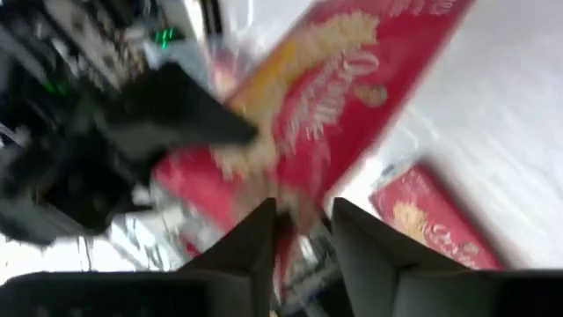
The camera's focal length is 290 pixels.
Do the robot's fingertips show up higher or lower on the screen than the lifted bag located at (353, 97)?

lower

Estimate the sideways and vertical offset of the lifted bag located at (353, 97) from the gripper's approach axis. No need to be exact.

right 2 cm, up 4 cm

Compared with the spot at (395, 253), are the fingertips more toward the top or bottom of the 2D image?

top

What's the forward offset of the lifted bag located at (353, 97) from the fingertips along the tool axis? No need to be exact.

3 cm

